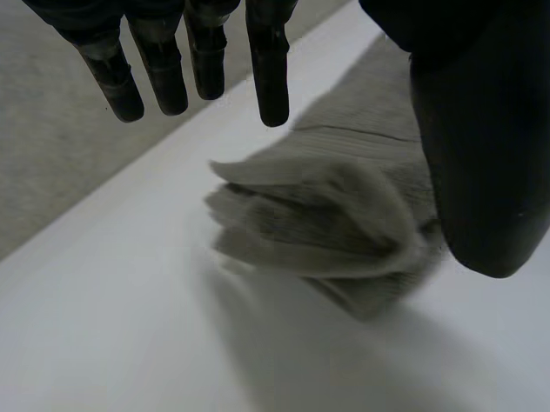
[INFO] the point at 160,303 depth from viewpoint: 10.7 inches.
[INFO] the point at 5,107 depth from viewpoint: 20.0 inches.
[INFO] distance from the point at 42,154 to the point at 5,107: 3.2 inches.
[INFO] measured depth of the point at 42,154: 21.6 inches.
[INFO] the point at 91,327 distance from lens: 11.4 inches.
[INFO] depth of the point at 162,119: 24.7 inches.
[INFO] camera depth of the point at 36,174: 21.7 inches.
[INFO] sensor-to-point at 48,397 distance: 9.7 inches.
